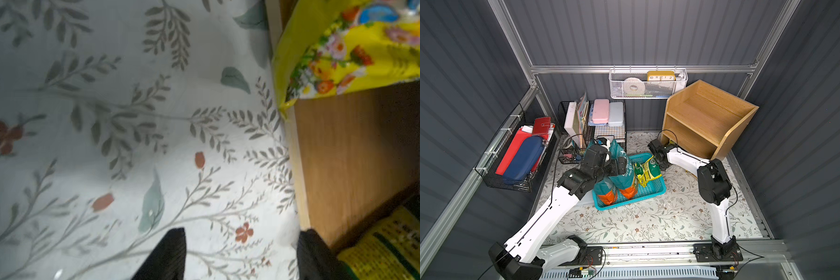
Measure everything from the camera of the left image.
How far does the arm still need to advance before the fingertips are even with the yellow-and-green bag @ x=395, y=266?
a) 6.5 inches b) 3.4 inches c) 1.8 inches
c
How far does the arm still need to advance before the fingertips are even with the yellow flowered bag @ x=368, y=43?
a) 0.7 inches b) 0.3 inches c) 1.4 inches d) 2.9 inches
c
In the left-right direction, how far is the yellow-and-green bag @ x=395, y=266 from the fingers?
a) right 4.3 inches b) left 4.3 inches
a
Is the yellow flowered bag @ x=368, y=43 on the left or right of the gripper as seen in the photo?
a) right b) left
a
